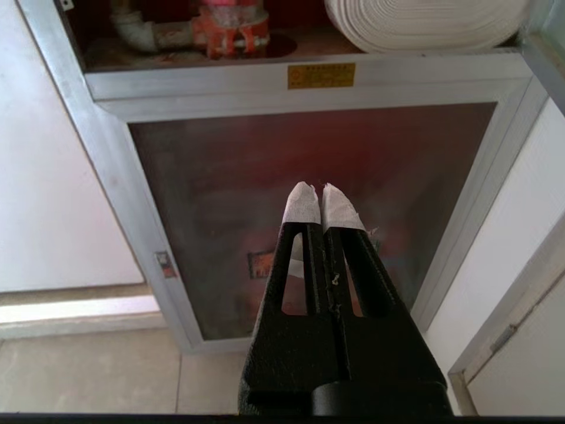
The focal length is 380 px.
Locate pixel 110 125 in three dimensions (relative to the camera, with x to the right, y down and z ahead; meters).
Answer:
(-0.247, -0.124, 0.553)

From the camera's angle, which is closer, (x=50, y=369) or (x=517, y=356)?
(x=517, y=356)

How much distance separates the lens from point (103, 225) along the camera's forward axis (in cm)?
100.3

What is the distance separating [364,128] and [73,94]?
41.4cm

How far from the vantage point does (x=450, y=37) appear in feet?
1.724

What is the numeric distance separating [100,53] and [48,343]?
1121 millimetres

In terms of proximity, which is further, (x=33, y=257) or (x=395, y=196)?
(x=33, y=257)

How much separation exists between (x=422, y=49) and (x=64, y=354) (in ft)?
4.426

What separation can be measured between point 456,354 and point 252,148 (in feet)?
2.396

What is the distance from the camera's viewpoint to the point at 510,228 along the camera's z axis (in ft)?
2.249

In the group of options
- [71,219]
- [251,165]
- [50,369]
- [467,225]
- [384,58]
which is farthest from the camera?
[50,369]

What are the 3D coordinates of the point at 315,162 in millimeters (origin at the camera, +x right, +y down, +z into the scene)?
(55, -82, 630)

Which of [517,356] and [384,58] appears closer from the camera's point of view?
[384,58]

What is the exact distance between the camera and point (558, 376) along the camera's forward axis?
635mm

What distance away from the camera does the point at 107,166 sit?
0.605 m

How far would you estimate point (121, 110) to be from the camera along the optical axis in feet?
1.762

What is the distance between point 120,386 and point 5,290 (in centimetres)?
45.6

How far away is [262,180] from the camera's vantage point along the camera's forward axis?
65.2 centimetres

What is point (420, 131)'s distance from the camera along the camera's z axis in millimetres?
600

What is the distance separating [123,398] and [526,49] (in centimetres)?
129.3

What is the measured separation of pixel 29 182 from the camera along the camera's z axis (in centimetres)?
88.4

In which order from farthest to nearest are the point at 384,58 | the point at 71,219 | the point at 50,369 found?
the point at 50,369 → the point at 71,219 → the point at 384,58

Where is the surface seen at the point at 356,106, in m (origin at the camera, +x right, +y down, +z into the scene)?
(0.107, -0.152, 0.554)
